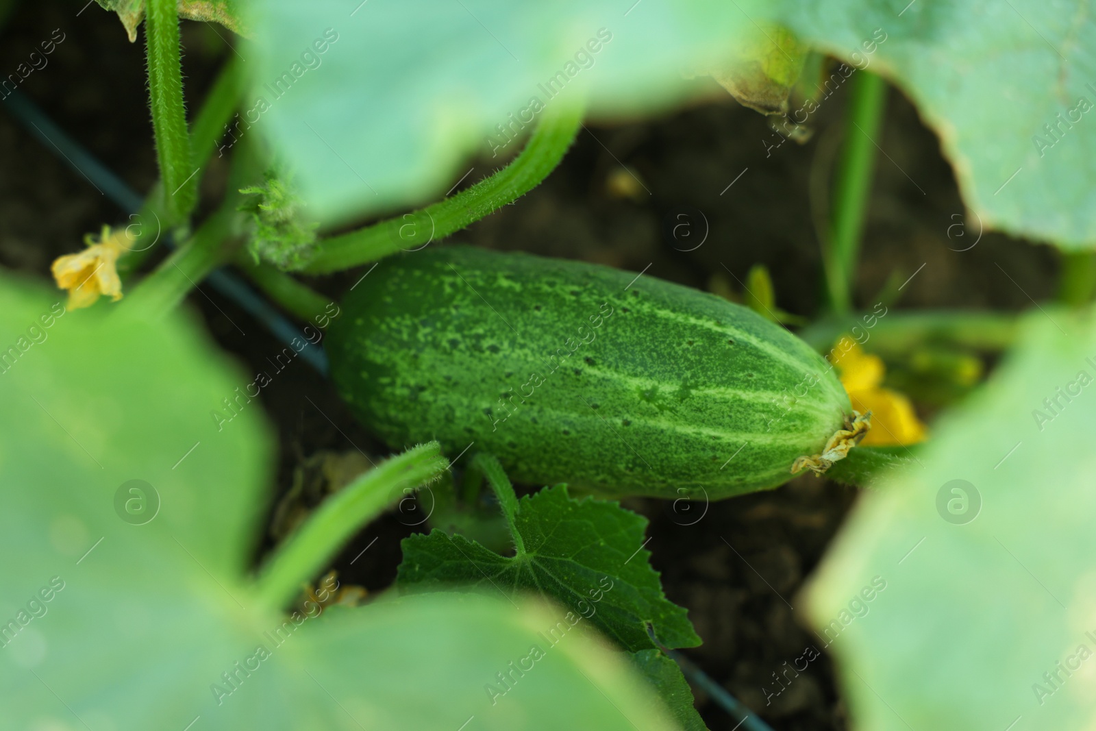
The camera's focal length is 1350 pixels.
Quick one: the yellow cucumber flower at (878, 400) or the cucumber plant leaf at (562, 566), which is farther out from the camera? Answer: The yellow cucumber flower is further away.
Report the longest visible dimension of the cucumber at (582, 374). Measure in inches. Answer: Approximately 5in.
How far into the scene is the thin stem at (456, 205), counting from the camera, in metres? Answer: I'd estimate 0.31m.
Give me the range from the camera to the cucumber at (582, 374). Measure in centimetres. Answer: That's 31cm.
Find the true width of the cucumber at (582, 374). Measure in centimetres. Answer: Maybe 5cm.
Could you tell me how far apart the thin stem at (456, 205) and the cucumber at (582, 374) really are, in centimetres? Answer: I get 5cm.
